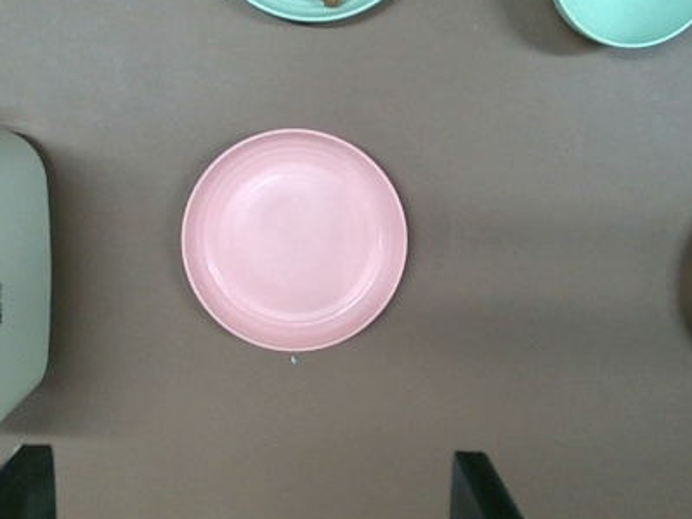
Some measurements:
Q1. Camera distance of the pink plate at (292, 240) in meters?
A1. 0.612

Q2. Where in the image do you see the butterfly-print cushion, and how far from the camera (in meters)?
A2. No butterfly-print cushion in view.

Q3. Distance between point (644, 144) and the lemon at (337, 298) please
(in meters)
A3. Can't see any lemon.

